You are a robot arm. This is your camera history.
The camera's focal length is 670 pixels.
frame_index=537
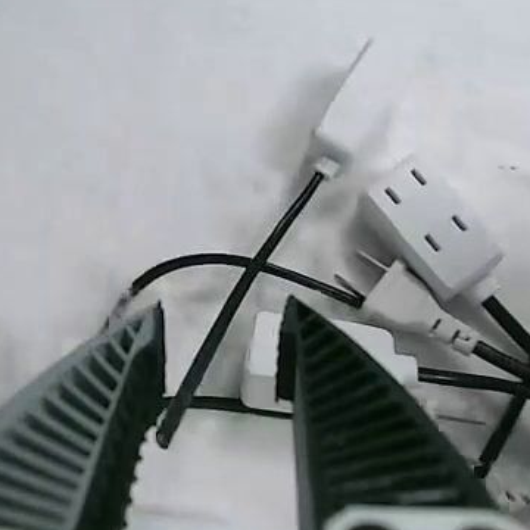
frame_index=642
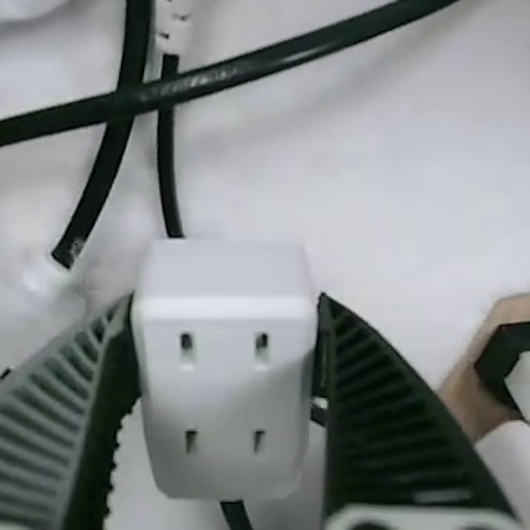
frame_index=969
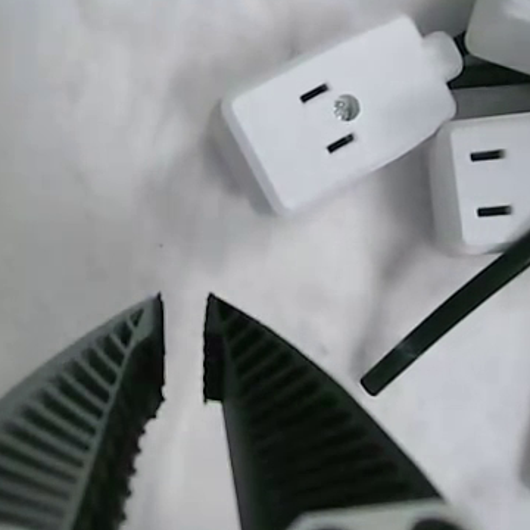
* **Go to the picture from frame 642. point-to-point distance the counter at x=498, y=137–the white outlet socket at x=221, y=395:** 0.08 m
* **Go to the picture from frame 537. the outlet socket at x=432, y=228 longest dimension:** 0.04 m
